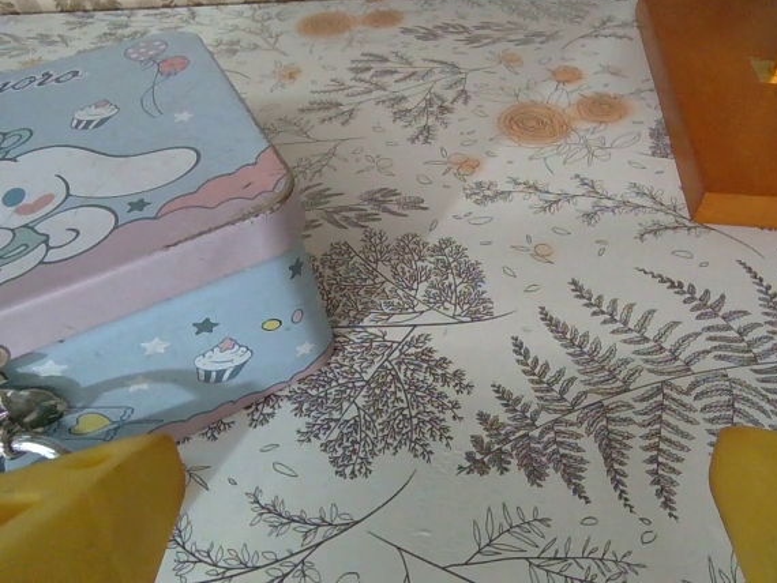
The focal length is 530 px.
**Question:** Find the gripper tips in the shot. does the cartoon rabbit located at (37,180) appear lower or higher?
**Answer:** In the shot, the cartoon rabbit located at (37,180) appears higher than the gripper tips.

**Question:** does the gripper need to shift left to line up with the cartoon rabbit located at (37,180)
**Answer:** Yes

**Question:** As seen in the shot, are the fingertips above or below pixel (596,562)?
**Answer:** In the shot, the fingertips are above pixel (596,562).

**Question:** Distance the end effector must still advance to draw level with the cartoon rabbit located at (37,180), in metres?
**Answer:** 0.072 m or so.

